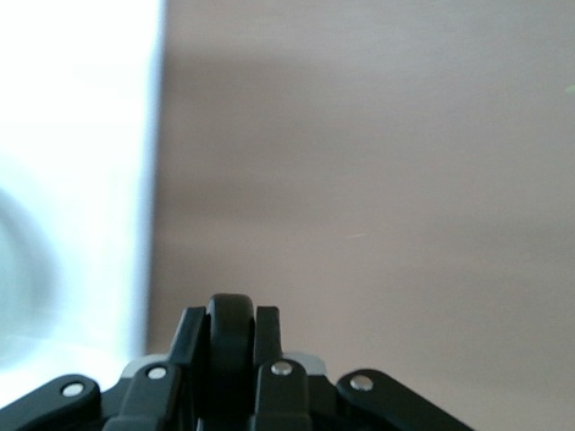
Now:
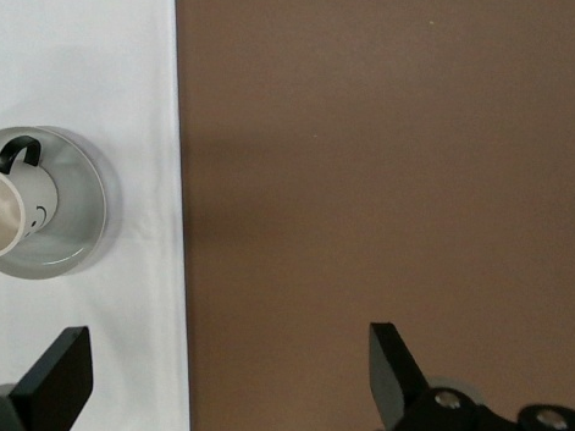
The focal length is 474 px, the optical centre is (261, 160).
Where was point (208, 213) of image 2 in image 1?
[172, 323]
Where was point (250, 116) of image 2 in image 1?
[254, 196]
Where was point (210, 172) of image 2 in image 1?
[182, 268]
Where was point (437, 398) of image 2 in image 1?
on the gripper
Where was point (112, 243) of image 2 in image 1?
[29, 344]
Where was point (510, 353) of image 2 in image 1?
out of view
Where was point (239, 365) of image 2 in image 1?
out of view
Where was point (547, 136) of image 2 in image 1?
out of view
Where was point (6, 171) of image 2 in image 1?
out of view
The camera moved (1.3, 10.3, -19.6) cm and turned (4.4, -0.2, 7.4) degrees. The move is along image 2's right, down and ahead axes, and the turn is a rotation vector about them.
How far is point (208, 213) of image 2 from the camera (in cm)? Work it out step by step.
Same point in image 1: (172, 323)
Lens distortion: small
With the camera's turn undone = (172, 323) rotated by (-4.4, 0.2, -7.4) degrees = (196, 375)
Shift in y = 375 − 213 = 162 px
Pixels from centre = 375 − 160 = 215 px
Depth = (focal length × move down − pixels from centre × move ahead) ÷ shift = (474 × 10.3 − 215 × (-19.6)) ÷ 162 = (4882.2 − (-4214)) ÷ 162 = 9096.2 ÷ 162 = 56.1 cm
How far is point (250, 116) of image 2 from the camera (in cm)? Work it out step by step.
Same point in image 1: (254, 196)
Lens distortion: small
With the camera's turn undone = (254, 196) rotated by (-4.4, 0.2, -7.4) degrees = (263, 233)
Shift in y = 233 − 116 = 117 px
Pixels from centre = 233 − 160 = 73 px
Depth = (focal length × move down − pixels from centre × move ahead) ÷ shift = (474 × 10.3 − 73 × (-19.6)) ÷ 117 = (4882.2 − (-1430.8)) ÷ 117 = 6313 ÷ 117 = 54.0 cm
